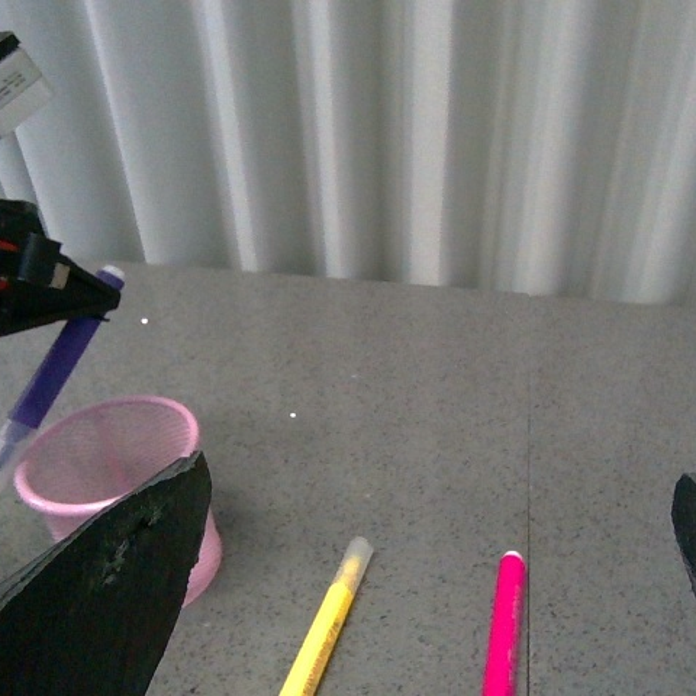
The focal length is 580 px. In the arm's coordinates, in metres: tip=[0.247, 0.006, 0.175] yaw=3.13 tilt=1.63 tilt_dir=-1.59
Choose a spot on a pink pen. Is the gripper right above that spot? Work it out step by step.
Pink pen: at (509, 583)
Going straight down, the gripper lands: below the image
Error right in the image ≈ 0.051 m
Error up in the image ≈ 0.159 m
Image right, in the arm's axes = (cos(yaw), sin(yaw)) = (cos(3.13), sin(3.13)) = (-1.000, 0.012)
Image up, in the arm's axes = (-sin(yaw), cos(yaw)) = (-0.012, -1.000)
Move = error right × image right + error up × image up = 0.051 × (-1.000, 0.012) + 0.159 × (-0.012, -1.000) = (-0.053, -0.158) m
Goal = tip + move = (0.247, 0.006) + (-0.053, -0.158) = (0.194, -0.152) m
Distance to move = √((-0.053)² + (-0.158)²) = 0.167 m
Lined up (within 0.02 m)? 0.167 ≥ 0.02, so no
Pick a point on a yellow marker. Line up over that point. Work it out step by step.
Yellow marker: at (316, 648)
Going straight down, the gripper lands: below the image
Error right in the image ≈ -0.055 m
Error up in the image ≈ 0.117 m
Image right, in the arm's axes = (cos(yaw), sin(yaw)) = (cos(3.13), sin(3.13)) = (-1.000, 0.012)
Image up, in the arm's axes = (-sin(yaw), cos(yaw)) = (-0.012, -1.000)
Move = error right × image right + error up × image up = -0.055 × (-1.000, 0.012) + 0.117 × (-0.012, -1.000) = (0.054, -0.118) m
Goal = tip + move = (0.247, 0.006) + (0.054, -0.118) = (0.301, -0.112) m
Distance to move = √(0.054² + (-0.118)²) = 0.130 m
Lined up to begin with (within 0.02 m)? 0.130 ≥ 0.02, so no
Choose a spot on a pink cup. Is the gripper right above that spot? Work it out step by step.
Pink cup: at (110, 445)
Going straight down, the gripper lands: below the image
Error right in the image ≈ -0.184 m
Error up in the image ≈ 0.205 m
Image right, in the arm's axes = (cos(yaw), sin(yaw)) = (cos(3.13), sin(3.13)) = (-1.000, 0.012)
Image up, in the arm's axes = (-sin(yaw), cos(yaw)) = (-0.012, -1.000)
Move = error right × image right + error up × image up = -0.184 × (-1.000, 0.012) + 0.205 × (-0.012, -1.000) = (0.182, -0.207) m
Goal = tip + move = (0.247, 0.006) + (0.182, -0.207) = (0.429, -0.201) m
Distance to move = √(0.182² + (-0.207)²) = 0.276 m
Lined up (within 0.02 m)? 0.276 ≥ 0.02, so no
